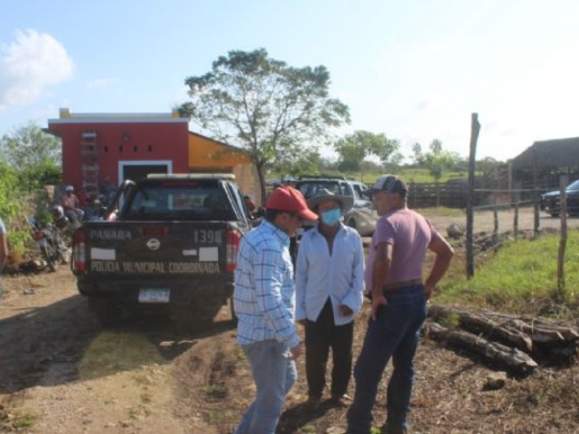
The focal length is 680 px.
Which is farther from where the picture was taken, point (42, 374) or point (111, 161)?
point (111, 161)

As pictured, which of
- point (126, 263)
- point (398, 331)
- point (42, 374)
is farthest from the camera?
point (126, 263)

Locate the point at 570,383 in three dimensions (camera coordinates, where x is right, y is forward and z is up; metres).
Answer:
(2.06, 4.98, -1.22)

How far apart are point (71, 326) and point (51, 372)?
6.61 feet

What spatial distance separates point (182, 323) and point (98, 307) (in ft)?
3.23

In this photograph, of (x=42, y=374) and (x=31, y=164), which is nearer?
(x=42, y=374)

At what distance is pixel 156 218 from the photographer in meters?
8.75

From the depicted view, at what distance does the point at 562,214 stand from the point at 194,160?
18670mm

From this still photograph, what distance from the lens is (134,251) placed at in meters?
7.25

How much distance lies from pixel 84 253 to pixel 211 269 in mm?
1423

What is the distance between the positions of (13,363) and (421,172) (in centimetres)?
7494

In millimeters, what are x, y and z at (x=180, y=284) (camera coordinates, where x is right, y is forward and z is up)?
(-1178, 7245, -728)

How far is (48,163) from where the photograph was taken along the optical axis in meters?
32.7

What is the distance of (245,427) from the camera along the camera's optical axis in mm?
3797

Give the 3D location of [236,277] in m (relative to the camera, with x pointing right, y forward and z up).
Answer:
(-0.29, 3.72, -0.33)

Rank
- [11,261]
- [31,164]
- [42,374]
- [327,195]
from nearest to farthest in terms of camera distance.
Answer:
[327,195] → [42,374] → [11,261] → [31,164]

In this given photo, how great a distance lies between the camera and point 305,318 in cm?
517

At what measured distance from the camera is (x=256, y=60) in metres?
26.0

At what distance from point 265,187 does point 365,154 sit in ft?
164

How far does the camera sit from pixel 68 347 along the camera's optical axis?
23.6 ft

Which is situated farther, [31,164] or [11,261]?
[31,164]

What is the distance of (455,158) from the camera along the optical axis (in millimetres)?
77355

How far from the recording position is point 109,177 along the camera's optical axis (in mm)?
23456
